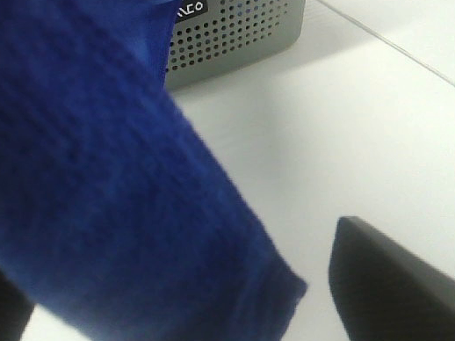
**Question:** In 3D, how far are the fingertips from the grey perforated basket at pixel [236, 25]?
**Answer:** 393 mm

